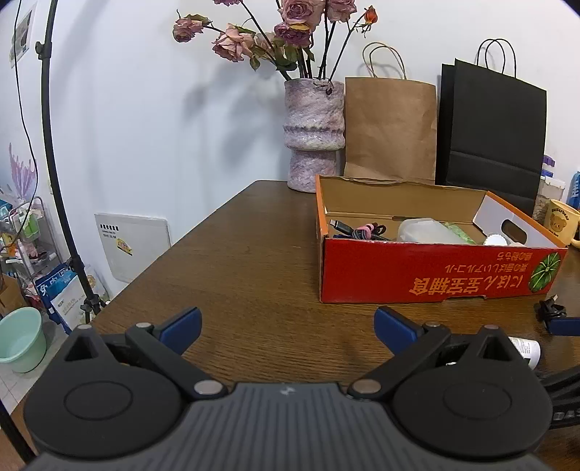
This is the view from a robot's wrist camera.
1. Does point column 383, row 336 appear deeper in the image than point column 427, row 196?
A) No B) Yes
A
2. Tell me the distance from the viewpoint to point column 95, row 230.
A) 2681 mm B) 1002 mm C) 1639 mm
B
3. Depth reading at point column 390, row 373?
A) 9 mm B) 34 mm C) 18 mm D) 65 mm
D
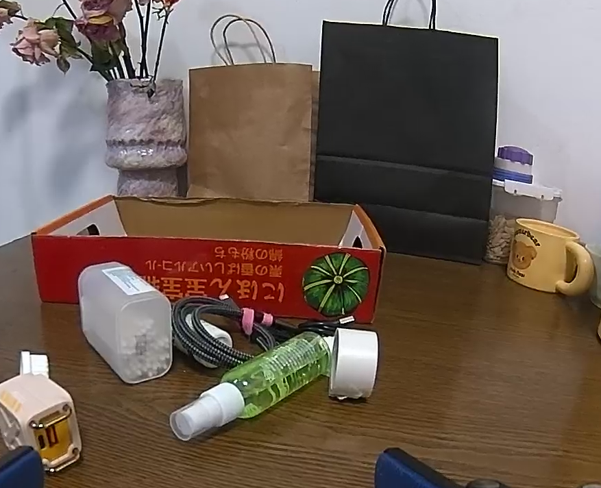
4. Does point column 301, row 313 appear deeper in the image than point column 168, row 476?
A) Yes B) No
A
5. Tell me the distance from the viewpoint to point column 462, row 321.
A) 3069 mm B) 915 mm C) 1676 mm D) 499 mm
D
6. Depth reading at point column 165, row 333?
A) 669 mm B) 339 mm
B
